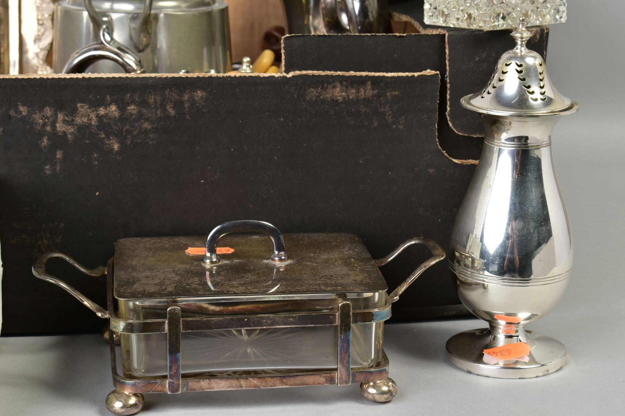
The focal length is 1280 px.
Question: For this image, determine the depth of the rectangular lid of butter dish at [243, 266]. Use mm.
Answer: approx. 685 millimeters

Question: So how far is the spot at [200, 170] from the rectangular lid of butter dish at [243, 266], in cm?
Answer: approx. 7.9 centimeters

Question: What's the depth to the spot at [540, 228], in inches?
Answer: approx. 27.3 inches

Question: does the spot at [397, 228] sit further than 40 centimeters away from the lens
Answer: yes

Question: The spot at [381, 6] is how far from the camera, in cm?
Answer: approx. 82.5 centimeters

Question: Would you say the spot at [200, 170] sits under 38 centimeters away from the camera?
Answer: no

